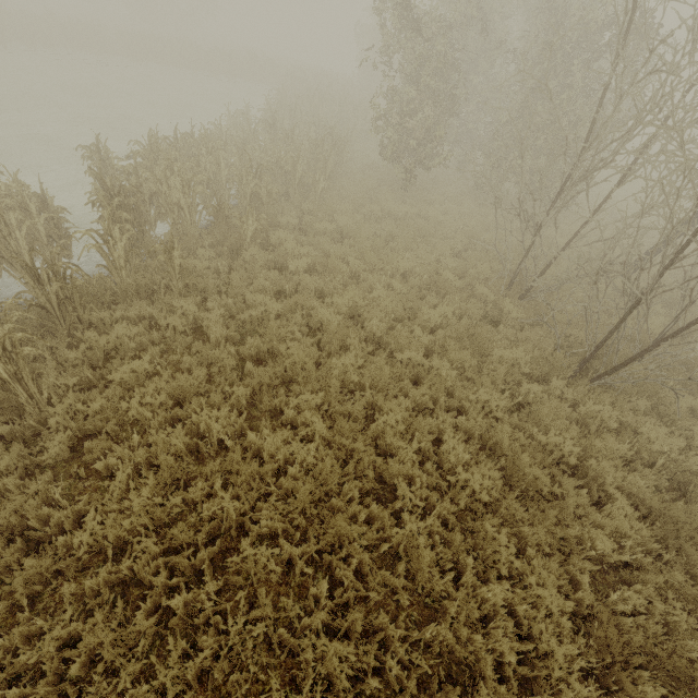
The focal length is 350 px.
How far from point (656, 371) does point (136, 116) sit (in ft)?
79.4

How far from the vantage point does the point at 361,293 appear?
7785 mm

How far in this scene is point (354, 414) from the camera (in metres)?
5.59

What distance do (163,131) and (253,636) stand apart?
2113 cm

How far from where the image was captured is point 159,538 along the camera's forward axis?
4.15 meters

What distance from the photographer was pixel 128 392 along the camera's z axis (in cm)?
544

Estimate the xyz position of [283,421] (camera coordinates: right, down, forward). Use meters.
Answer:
(-1.05, 1.15, 5.54)

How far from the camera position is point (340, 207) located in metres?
11.0

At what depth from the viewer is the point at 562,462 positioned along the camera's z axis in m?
5.82

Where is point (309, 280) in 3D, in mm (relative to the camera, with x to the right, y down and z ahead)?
(-904, -1549, 7930)

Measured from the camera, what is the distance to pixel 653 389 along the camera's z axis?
6.66 metres

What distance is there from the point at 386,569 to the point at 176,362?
468cm

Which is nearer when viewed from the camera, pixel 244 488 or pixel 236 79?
pixel 244 488

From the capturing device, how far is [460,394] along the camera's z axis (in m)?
6.13

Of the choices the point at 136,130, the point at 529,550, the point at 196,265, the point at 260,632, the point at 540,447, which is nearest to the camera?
the point at 260,632

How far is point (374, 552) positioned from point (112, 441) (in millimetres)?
3913

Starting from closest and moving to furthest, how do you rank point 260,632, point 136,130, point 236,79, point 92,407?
point 260,632 → point 92,407 → point 136,130 → point 236,79

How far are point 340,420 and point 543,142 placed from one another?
12567mm

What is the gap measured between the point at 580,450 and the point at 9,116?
2427cm

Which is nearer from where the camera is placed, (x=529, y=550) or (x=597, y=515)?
(x=529, y=550)

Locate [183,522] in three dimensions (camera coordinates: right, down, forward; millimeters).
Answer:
(-2047, 2155, 4324)

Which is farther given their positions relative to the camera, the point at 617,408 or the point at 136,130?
the point at 136,130
